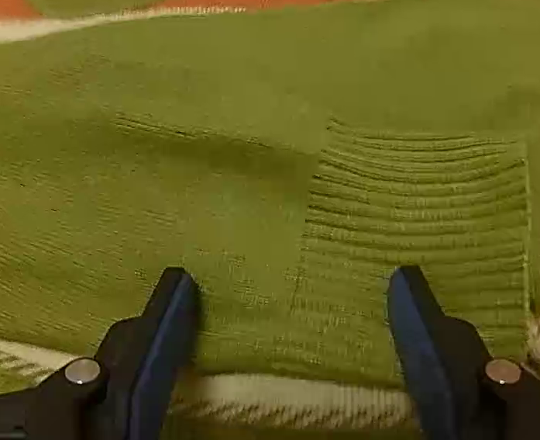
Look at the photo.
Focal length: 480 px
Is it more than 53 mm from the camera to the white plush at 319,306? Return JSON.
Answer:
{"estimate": null}
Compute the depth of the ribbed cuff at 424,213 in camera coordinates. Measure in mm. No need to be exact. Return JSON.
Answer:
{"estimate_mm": 121}
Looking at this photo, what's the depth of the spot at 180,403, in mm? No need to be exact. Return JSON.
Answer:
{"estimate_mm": 113}
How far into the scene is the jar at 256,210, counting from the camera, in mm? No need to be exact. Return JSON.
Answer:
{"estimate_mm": null}
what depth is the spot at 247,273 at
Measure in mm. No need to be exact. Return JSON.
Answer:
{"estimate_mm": 121}
